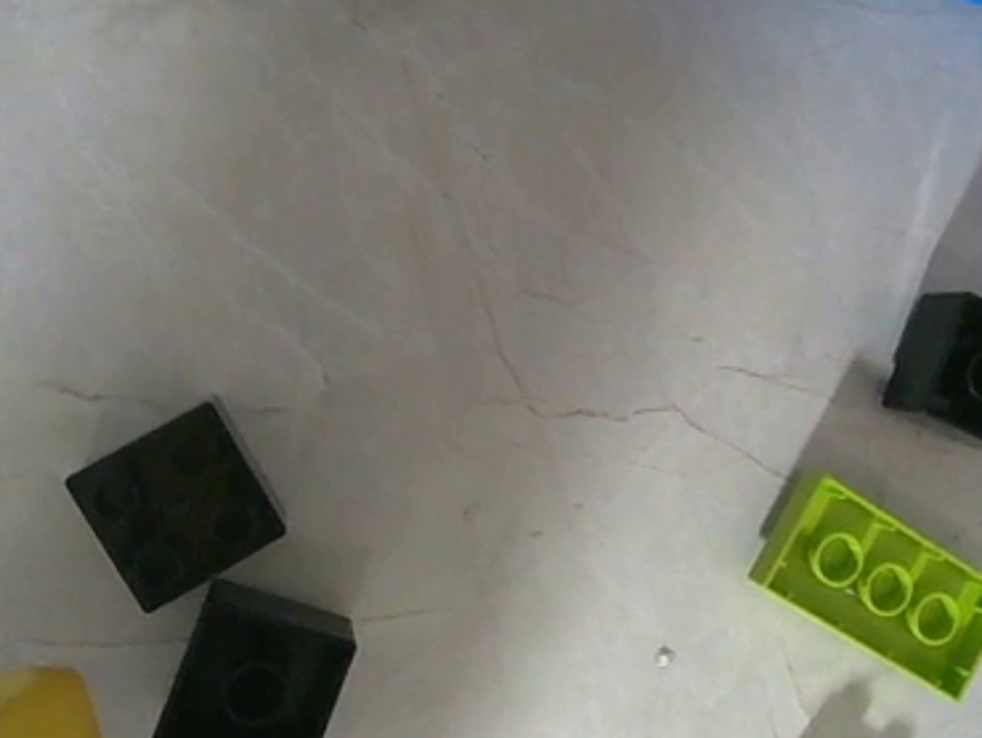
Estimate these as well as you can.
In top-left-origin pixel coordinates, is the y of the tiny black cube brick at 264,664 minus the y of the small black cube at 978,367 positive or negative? positive
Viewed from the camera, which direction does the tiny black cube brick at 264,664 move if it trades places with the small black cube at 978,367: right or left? right
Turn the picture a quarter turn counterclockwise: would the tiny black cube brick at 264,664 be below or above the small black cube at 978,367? below
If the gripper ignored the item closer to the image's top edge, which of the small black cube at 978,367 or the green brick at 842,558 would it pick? the green brick
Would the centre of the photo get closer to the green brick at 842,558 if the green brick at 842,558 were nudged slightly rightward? no
